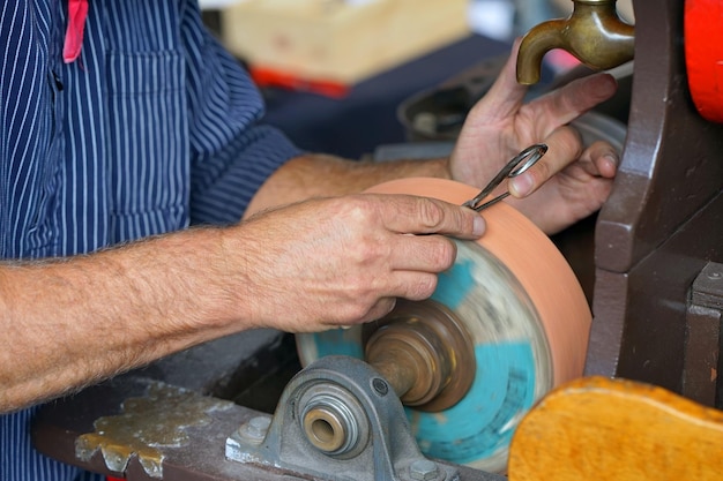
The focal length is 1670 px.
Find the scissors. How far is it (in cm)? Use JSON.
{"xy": [507, 173], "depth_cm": 125.9}
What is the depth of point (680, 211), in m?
1.133
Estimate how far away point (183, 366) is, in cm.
136.7
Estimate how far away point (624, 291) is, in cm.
109.4
